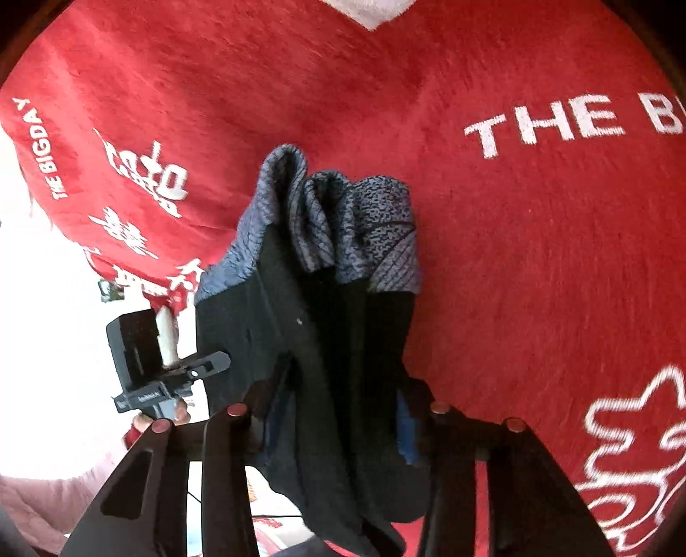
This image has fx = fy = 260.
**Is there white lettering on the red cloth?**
Yes, white lettering is visible on the red cloth.

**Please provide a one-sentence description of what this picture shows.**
The picture shows a black gripper at a dark fabric item with a grey patterned section, above a red cloth bearing white lettering and designs, with another black device at the left.

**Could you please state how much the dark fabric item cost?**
The price of the fabric item cannot be determined from the photo.

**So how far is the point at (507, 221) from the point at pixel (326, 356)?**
Around 100 mm.

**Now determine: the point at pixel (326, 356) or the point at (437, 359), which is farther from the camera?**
The point at (437, 359) sits farther back.

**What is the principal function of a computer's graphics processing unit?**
A graphics processing unit principally performs many calculations in parallel to render images and video.

